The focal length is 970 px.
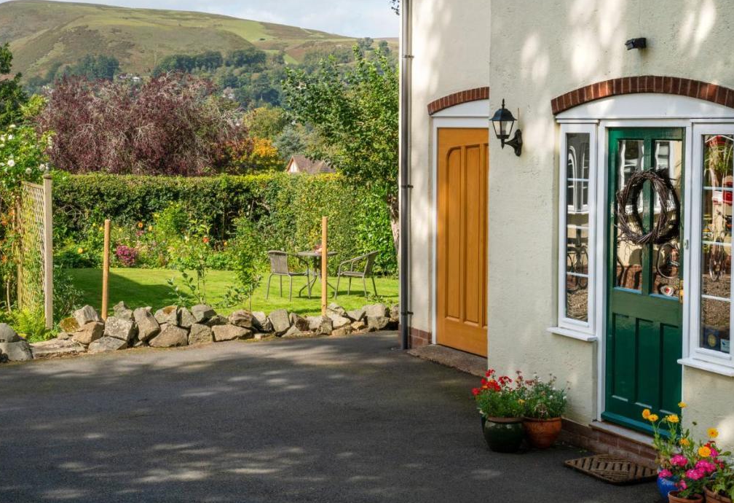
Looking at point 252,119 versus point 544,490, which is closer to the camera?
point 544,490

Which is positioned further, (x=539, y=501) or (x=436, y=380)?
(x=436, y=380)

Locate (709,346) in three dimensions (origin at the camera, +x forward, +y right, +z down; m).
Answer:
(6.89, 2.42, 0.67)

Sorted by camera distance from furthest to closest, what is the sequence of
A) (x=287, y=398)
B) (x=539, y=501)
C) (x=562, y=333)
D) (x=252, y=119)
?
1. (x=252, y=119)
2. (x=287, y=398)
3. (x=562, y=333)
4. (x=539, y=501)

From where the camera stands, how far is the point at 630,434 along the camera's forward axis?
25.3 feet

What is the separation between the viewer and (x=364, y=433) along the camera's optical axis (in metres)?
8.66

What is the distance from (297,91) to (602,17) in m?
10.0

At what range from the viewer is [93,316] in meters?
12.6

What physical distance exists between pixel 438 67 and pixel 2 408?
20.2 ft

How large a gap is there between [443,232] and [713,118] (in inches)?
207

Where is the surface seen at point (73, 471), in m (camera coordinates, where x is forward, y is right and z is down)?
(7.58, -2.28, 1.71)

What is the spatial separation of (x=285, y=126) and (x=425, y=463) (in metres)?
72.0

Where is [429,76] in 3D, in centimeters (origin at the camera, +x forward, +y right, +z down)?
(1179, 77, -213)

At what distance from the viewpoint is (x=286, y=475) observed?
7493 mm

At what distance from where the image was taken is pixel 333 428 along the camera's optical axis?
29.0 ft

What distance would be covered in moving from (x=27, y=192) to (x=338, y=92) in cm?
589

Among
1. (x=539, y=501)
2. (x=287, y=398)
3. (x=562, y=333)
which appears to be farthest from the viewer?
(x=287, y=398)

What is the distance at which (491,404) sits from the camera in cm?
807

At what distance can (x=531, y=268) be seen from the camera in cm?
861

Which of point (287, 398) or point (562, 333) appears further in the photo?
point (287, 398)

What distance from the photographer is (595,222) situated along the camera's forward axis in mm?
7910

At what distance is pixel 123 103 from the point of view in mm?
31772

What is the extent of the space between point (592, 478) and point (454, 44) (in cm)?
573
